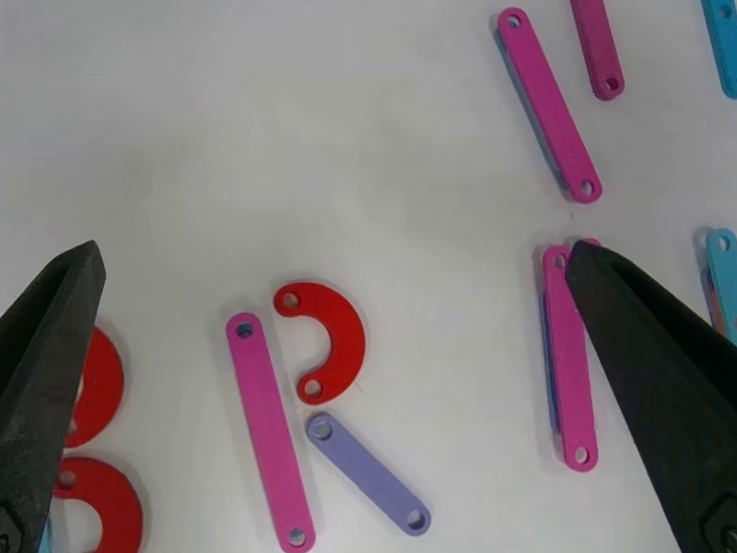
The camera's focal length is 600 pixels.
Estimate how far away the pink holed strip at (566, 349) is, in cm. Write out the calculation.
Actual span ≈ 13.0 cm
Edges: (555, 246), (580, 471)
Span in pixels = √((580 - 555)² + (471 - 246)²) = 226 px
Depth = focal length · actual span / span in pixels = 600 · 13.0 / 226 = 34.5 cm
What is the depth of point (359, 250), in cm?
34.7
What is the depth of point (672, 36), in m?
0.39
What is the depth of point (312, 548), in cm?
32.1
